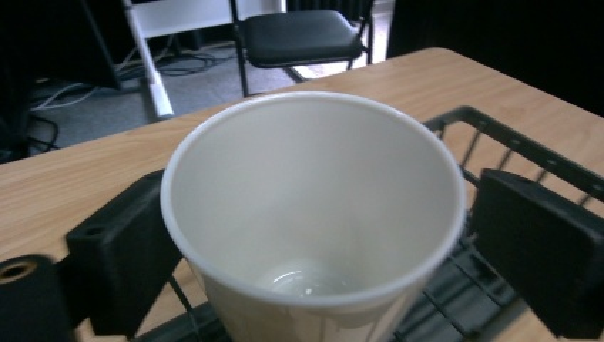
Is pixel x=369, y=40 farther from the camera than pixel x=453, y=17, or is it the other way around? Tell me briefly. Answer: pixel x=453, y=17
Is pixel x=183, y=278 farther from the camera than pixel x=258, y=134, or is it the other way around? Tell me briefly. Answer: pixel x=183, y=278
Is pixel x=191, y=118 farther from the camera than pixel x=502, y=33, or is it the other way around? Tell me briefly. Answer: pixel x=502, y=33
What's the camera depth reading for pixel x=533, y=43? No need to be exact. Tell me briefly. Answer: Roughly 105 centimetres.
